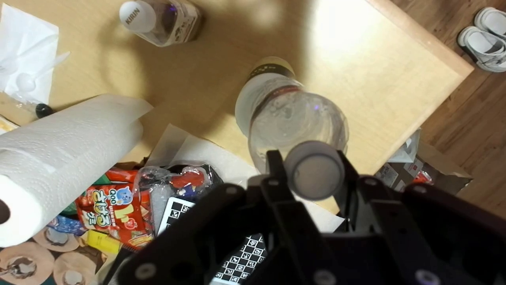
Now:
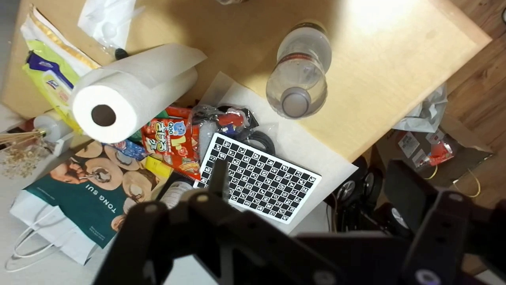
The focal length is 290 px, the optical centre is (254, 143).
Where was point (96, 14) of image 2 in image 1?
[7, 64]
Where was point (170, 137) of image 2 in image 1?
[113, 207]
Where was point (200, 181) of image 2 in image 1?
hidden
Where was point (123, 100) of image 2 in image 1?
[18, 187]
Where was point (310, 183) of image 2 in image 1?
hidden
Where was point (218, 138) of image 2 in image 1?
[174, 203]
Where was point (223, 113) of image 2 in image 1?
[176, 174]
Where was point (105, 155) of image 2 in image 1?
hidden
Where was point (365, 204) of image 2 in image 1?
hidden
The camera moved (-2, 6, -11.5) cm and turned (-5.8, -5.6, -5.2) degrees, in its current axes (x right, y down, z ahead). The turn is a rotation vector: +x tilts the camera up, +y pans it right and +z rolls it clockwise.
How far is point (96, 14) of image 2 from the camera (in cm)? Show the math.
Match in image 1: (7, 64)
Lens distortion: small
With the camera's turn undone = (7, 64) rotated by (5.8, 5.6, 5.2) degrees = (54, 18)
Shift in x = 54 - 96 = -42 px
Pixels from centre = 54 - 254 = -200 px
Depth = (focal length · move right - pixels from centre · move ahead) / shift = (290 · (-2) - (-200) · (-11.5)) / (-42) = (-580 - 2300) / (-42) = -2880 / (-42) = 68.6 cm
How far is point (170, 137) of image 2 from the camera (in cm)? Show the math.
Match in image 1: (113, 207)
Lens distortion: small
With the camera's turn undone = (113, 207) rotated by (5.8, 5.6, 5.2) degrees = (145, 164)
Shift in y = 164 - 137 = 27 px
Pixels from centre = 164 - 143 = 21 px
Depth = (focal length · move down - pixels from centre · move ahead) / shift = (290 · 6 - 21 · (-11.5)) / 27 = (1740 - (-241.5)) / 27 = 1981.5 / 27 = 73.4 cm
